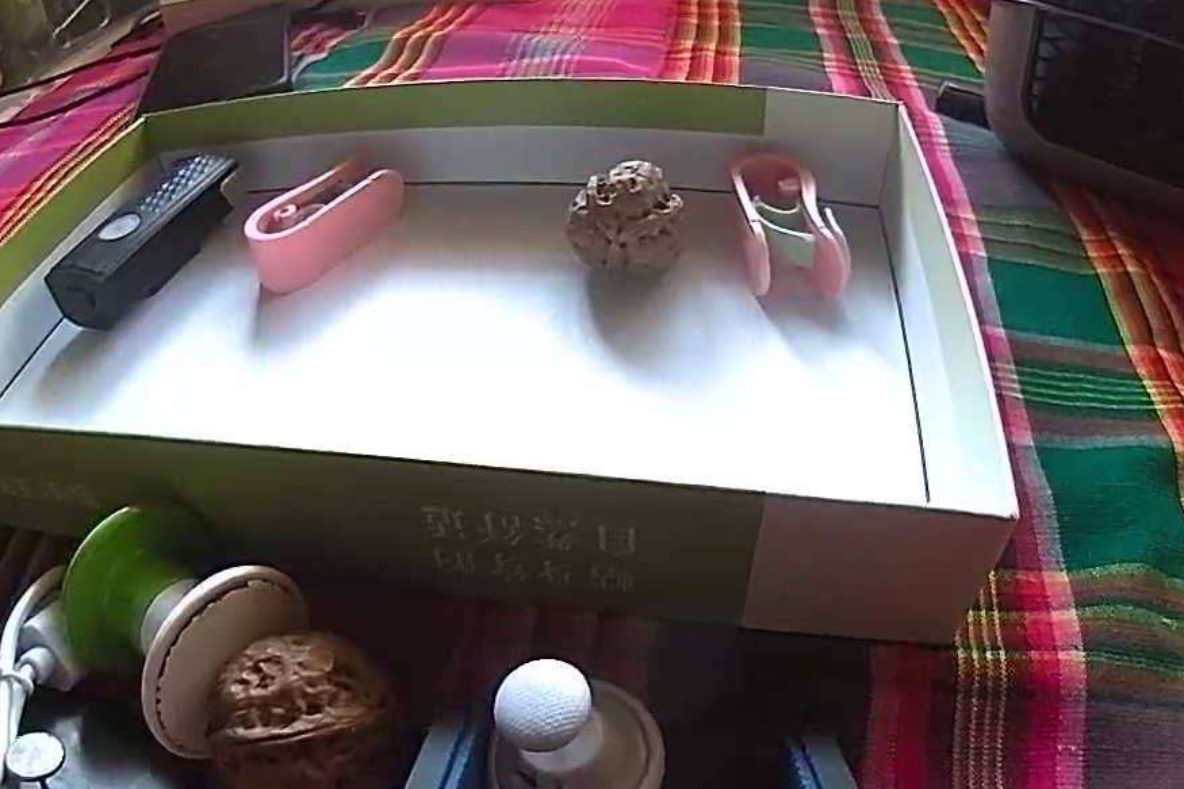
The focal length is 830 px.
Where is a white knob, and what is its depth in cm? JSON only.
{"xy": [540, 705], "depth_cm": 10.4}
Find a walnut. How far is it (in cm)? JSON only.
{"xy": [299, 717], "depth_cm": 11.0}
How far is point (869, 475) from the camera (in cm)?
16.0
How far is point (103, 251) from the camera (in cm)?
18.9
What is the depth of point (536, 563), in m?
0.133
